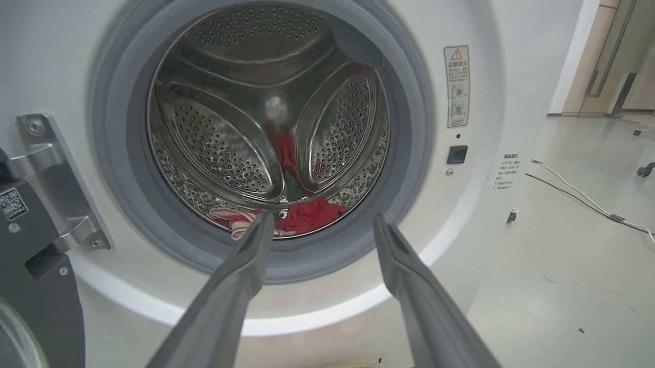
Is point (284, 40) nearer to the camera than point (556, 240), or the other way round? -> point (284, 40)
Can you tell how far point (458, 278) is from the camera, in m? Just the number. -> 0.335
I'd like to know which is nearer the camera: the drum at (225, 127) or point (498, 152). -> point (498, 152)
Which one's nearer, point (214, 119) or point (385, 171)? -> point (385, 171)
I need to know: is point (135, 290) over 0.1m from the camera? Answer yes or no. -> yes
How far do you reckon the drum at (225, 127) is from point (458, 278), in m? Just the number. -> 0.507
